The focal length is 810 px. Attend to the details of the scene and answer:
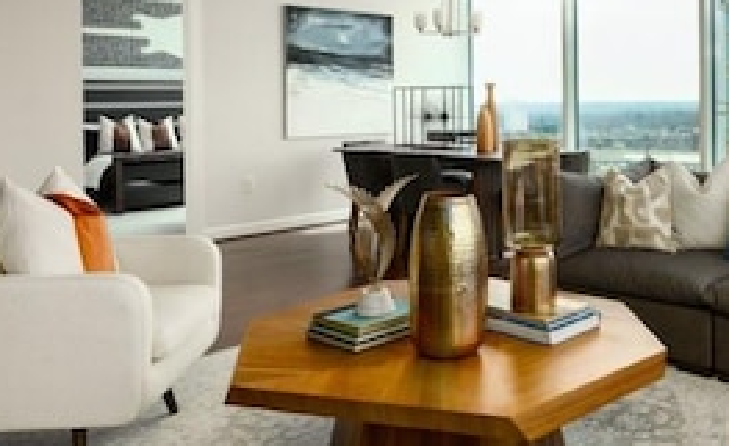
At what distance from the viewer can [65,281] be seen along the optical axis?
2.61 metres

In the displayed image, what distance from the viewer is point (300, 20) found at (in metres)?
7.13

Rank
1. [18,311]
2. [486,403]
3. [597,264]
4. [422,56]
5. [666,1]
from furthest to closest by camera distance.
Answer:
[422,56]
[666,1]
[597,264]
[18,311]
[486,403]

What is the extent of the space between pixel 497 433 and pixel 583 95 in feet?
18.8

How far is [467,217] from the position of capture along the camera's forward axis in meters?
2.19

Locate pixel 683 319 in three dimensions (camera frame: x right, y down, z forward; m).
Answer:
(1.27, 0.39, 3.09)

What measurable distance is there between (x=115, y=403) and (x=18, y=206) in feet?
2.25

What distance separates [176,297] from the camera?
10.3 ft

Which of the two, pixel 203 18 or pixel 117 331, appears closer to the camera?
pixel 117 331

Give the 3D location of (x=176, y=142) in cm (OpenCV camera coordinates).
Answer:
(-199, -93, 961)

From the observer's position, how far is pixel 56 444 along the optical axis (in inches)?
117

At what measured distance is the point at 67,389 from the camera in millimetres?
2654

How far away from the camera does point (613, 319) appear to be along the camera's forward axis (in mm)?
2527

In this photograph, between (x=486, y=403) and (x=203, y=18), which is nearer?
(x=486, y=403)

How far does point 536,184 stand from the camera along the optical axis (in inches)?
98.8

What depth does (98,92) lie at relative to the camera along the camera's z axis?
9631 millimetres

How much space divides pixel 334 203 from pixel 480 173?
285 cm

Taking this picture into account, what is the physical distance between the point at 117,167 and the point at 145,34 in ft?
6.75

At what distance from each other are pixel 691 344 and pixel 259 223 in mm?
4575

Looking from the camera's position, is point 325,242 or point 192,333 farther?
point 325,242

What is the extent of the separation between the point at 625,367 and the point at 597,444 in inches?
21.1

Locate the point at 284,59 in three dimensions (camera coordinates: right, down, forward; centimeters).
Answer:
(-63, -141, 710)

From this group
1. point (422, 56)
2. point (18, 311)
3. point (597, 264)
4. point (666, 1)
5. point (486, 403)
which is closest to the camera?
point (486, 403)
